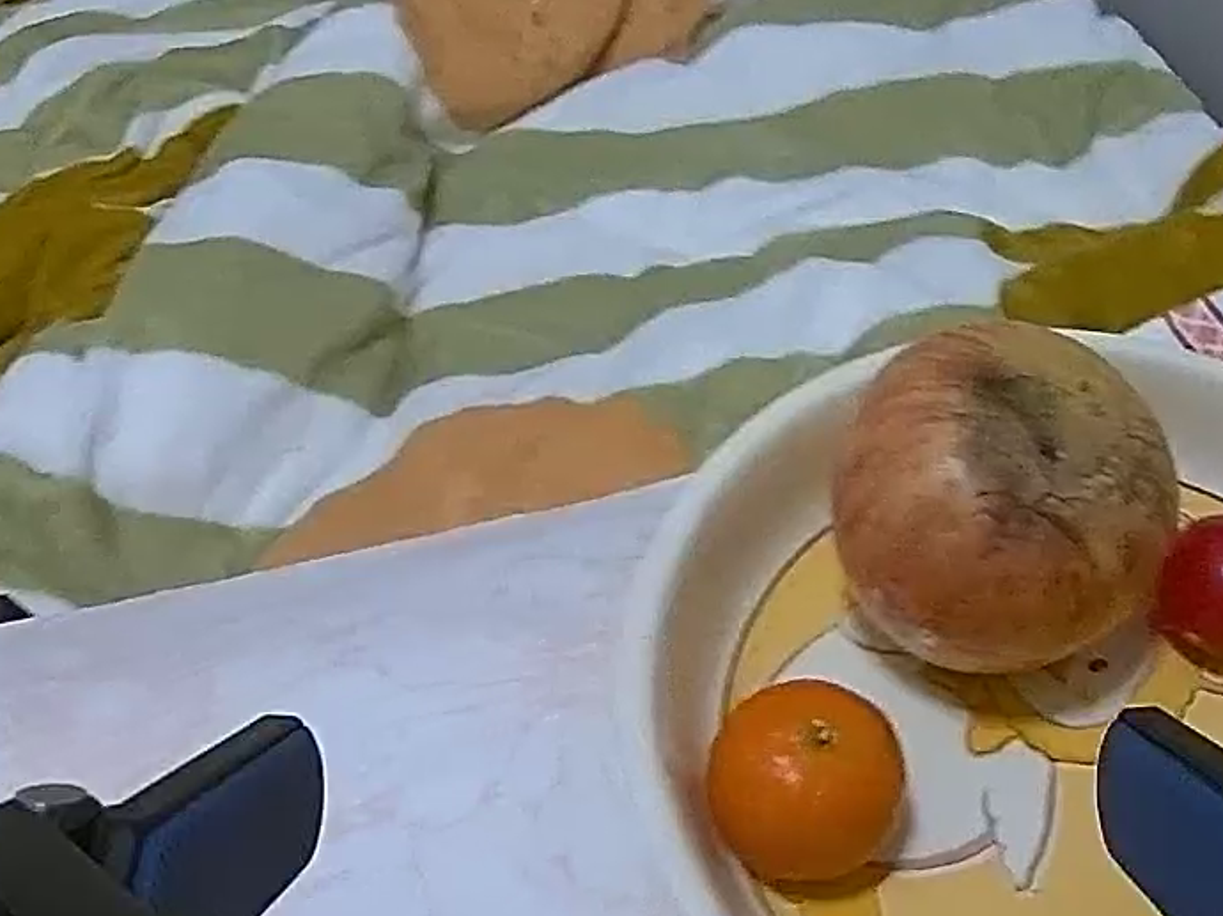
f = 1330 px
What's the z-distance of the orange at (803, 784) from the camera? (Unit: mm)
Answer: ~229 mm
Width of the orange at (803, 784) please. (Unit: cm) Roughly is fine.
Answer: ~4 cm
